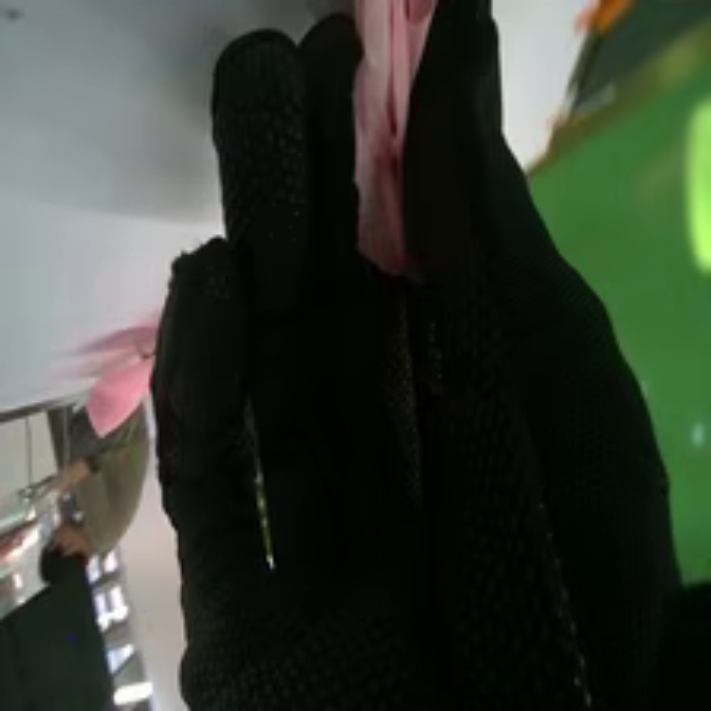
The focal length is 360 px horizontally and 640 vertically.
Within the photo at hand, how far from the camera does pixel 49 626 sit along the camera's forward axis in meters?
0.63

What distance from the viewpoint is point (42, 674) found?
60.6cm

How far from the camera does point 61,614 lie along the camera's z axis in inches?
25.28

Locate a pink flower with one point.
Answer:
(382, 176)

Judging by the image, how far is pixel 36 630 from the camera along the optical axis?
2.004 feet
